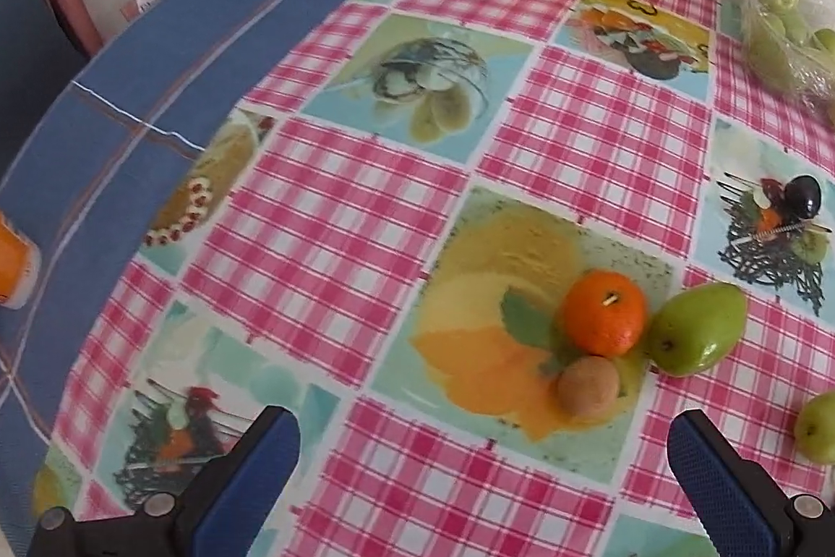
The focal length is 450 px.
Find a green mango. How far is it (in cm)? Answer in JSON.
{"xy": [697, 329], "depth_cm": 17.2}
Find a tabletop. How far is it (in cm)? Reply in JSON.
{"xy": [356, 233], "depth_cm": 22.2}
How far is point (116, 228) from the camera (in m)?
0.220
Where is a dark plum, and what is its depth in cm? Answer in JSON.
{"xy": [802, 196], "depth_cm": 22.0}
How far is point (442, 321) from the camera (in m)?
0.205
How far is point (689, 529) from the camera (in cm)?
16.7
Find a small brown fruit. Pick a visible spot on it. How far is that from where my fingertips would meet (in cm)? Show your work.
Where the fingertips would meet: pixel (479, 394), depth ≈ 13.1 cm
Small brown fruit: pixel (587, 384), depth ≈ 17.7 cm
Ahead = object depth − fingertip depth = 17.7 − 13.1 = 4.6 cm
Right of the fingertips ≈ 4.5 cm
Down from the fingertips ≈ 0.9 cm
Distance = √(ahead² + right² + down²) = √(4.6² + 4.5² + 0.9²) = 6.5 cm
